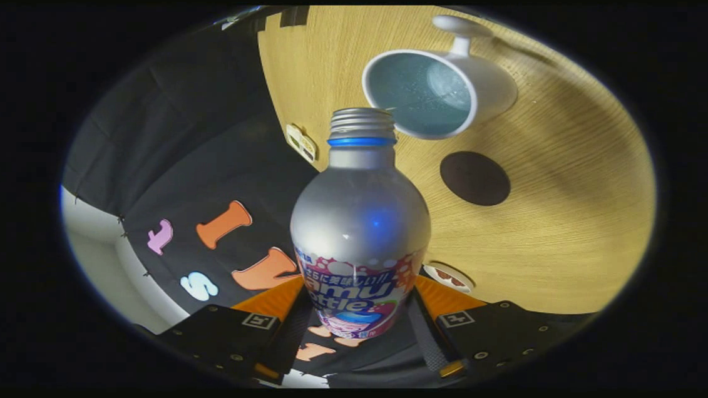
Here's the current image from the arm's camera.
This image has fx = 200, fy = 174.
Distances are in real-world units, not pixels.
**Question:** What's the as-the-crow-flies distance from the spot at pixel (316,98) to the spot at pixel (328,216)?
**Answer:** 312 mm

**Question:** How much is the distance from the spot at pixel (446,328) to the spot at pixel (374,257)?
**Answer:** 50 mm

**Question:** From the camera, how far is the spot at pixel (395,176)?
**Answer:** 86 mm

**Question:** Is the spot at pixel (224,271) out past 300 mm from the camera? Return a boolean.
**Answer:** true

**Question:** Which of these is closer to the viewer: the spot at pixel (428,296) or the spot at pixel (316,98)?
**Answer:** the spot at pixel (428,296)

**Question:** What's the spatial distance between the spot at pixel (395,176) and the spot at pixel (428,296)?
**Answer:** 82 mm

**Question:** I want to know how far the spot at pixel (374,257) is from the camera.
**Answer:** 75 mm

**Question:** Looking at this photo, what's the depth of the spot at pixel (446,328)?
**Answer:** 64 mm

